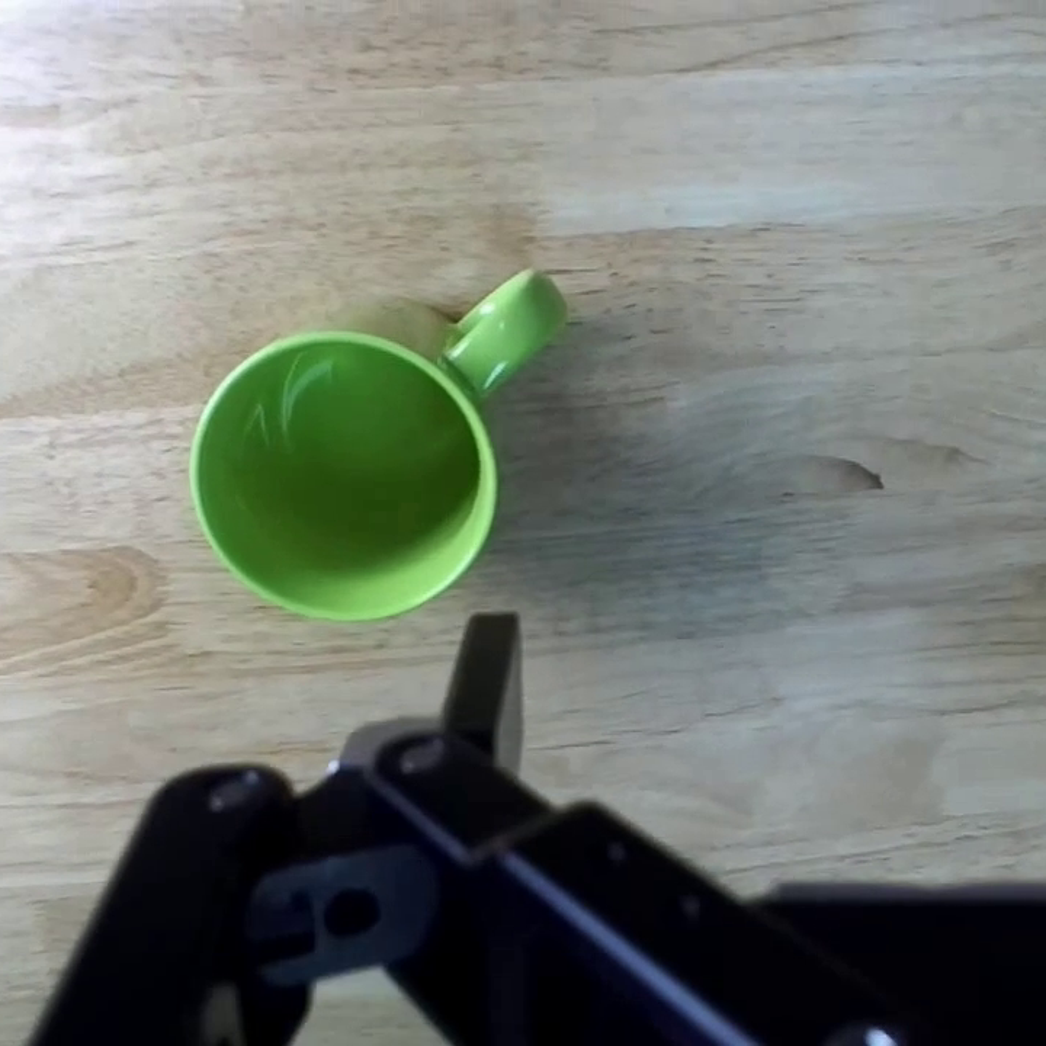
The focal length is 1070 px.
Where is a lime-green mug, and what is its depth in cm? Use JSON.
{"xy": [346, 462], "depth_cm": 39.3}
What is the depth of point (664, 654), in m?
0.432
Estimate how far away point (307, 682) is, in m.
0.424
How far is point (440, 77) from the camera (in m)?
0.357
